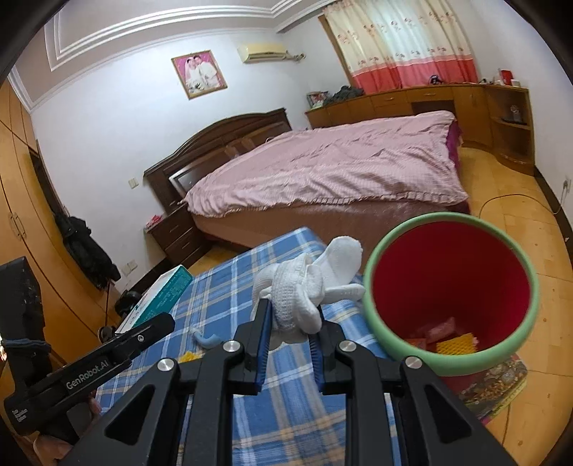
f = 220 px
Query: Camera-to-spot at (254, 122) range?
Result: The spot at (254, 122) sits about 8.1 ft away.
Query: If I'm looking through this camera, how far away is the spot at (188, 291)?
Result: It's 1.5 ft away.
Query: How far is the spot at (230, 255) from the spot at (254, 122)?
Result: Estimated: 6.0 ft.
